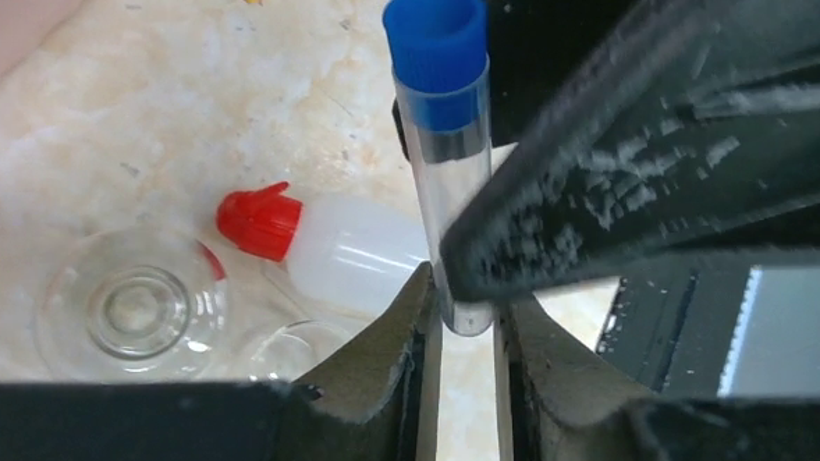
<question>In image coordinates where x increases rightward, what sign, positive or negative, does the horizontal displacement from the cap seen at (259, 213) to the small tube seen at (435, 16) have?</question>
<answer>Positive.</answer>
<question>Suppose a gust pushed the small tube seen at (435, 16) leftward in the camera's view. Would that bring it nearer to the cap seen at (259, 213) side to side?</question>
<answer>Yes.</answer>
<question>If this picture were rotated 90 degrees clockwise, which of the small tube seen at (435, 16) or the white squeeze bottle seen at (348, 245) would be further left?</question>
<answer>The white squeeze bottle.</answer>
